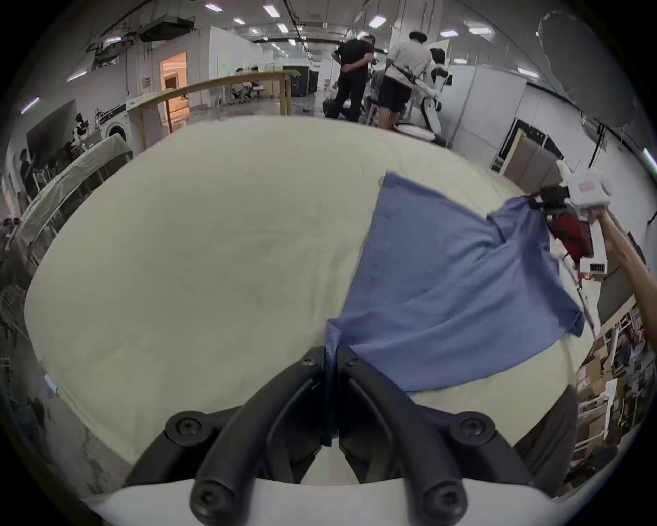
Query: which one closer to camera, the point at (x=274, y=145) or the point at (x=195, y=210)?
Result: the point at (x=195, y=210)
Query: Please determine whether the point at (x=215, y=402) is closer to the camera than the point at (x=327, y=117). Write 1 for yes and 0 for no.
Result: 1
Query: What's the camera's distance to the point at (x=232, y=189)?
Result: 288mm
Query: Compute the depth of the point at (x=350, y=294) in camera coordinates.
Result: 187mm
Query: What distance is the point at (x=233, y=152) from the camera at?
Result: 404mm
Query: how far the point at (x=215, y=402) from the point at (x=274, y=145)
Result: 542mm
